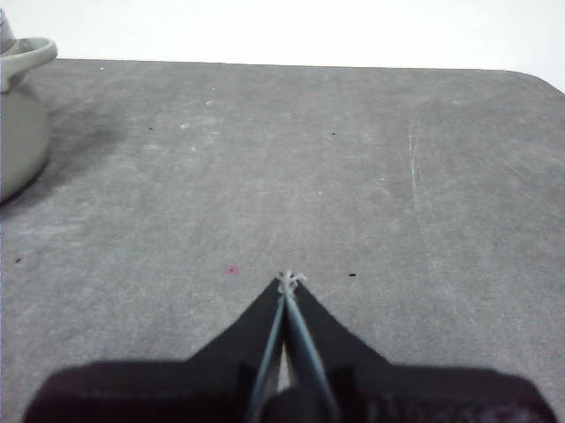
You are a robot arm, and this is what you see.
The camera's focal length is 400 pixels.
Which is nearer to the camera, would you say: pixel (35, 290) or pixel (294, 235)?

pixel (35, 290)

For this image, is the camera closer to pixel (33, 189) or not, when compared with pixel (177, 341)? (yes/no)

No.

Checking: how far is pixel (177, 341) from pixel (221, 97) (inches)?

16.1

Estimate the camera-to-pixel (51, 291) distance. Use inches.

10.7

